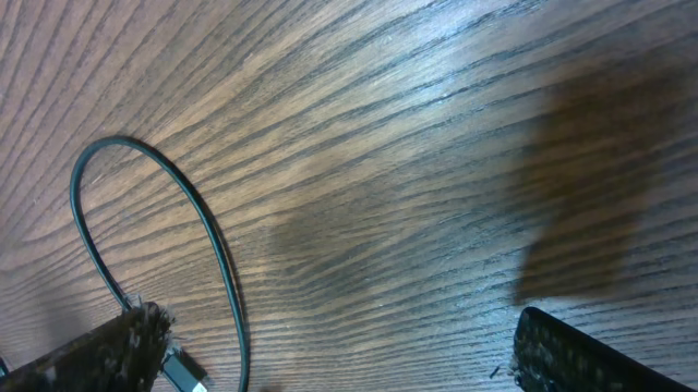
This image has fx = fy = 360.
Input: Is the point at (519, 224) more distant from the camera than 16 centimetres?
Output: Nope.
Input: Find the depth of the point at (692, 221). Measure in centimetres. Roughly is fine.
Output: 8 centimetres.
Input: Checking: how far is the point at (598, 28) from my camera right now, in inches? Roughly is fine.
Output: 3 inches.
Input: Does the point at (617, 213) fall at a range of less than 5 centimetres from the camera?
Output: Nope.
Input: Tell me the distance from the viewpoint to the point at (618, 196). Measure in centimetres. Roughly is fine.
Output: 9 centimetres.
